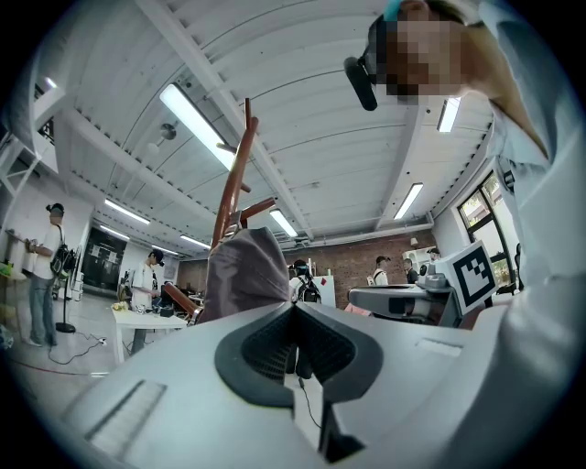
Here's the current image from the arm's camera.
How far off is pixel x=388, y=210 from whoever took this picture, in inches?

112.0 in

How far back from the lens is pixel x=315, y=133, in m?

1.504 m

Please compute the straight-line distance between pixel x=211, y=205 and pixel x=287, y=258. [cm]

295.7 cm

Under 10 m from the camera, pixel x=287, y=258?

yes

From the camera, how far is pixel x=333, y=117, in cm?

130.6 cm

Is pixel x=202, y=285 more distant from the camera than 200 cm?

yes

